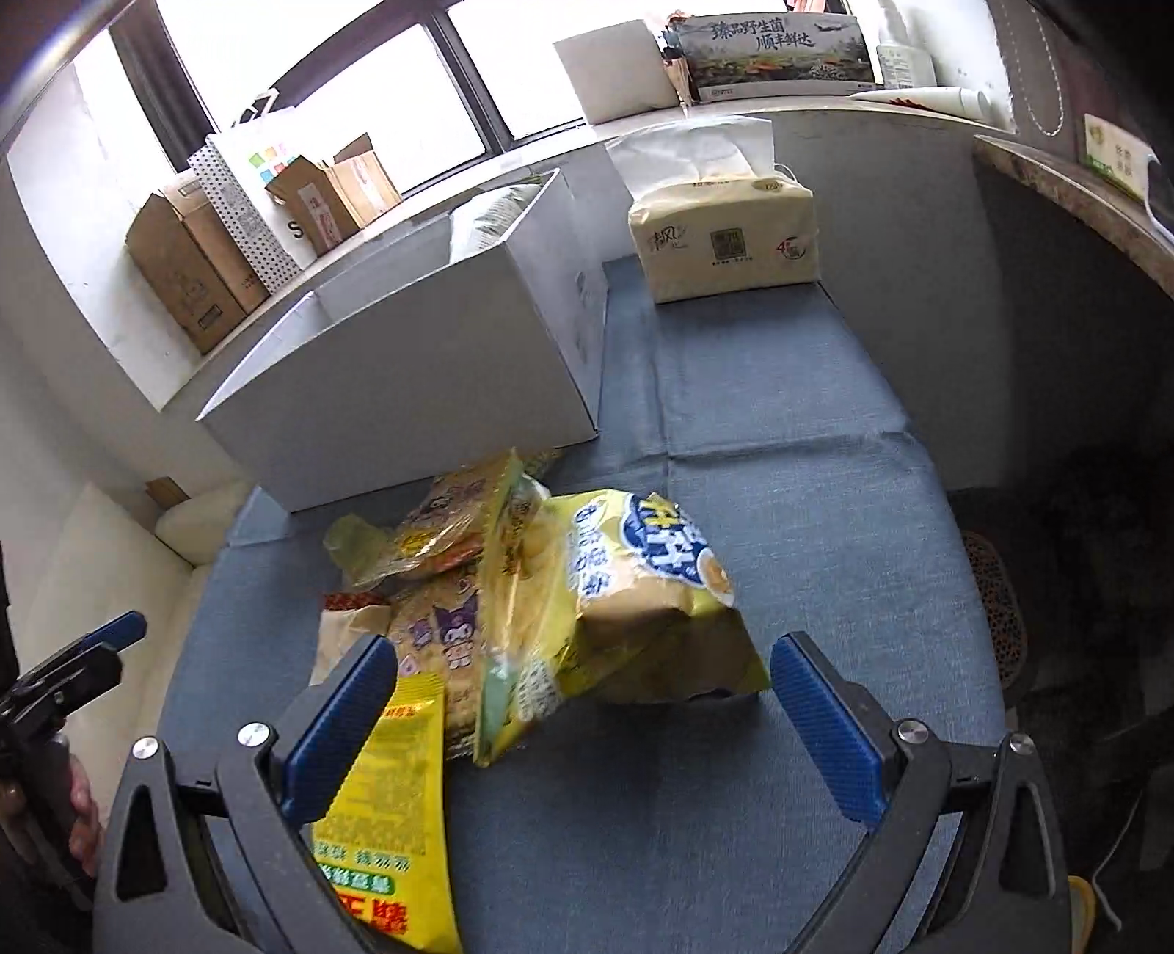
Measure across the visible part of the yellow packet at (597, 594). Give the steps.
Actual span: about 7.4 cm
Edges: (481, 626), (719, 562)
Apparent span = sqrt((719 - 481)^2 + (626 - 562)^2) = 246 px
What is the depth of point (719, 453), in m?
0.212
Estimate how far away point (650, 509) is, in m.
0.139
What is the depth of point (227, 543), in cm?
36.2
